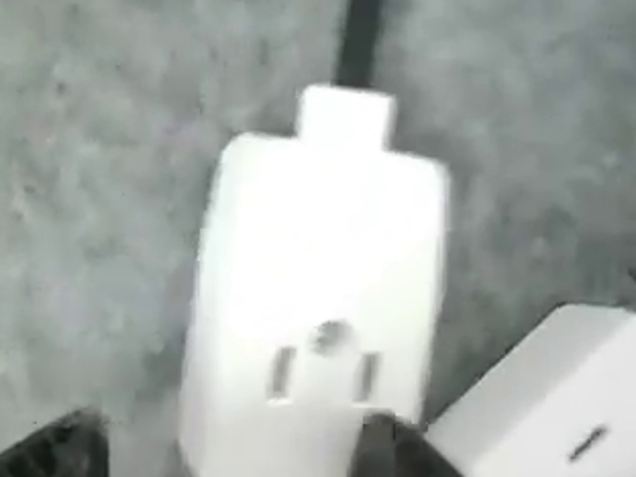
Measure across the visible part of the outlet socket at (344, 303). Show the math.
Physical span ≈ 3.4 cm
Endpoints: (195, 285), (440, 315)
Span in pixels = √((440 - 195)² + (315 - 285)²) = 247 px
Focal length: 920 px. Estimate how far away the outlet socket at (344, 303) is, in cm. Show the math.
Distance from the camera = focal length × physical span / span in pixels = 920 × 3.4 / 247 = 12.7 cm
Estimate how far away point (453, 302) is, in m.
0.15
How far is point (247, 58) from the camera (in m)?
0.14
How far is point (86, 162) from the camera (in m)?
0.13
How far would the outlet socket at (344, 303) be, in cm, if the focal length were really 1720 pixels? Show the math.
Distance from the camera = focal length × physical span / span in pixels = 1720 × 3.4 / 247 = 23.7 cm
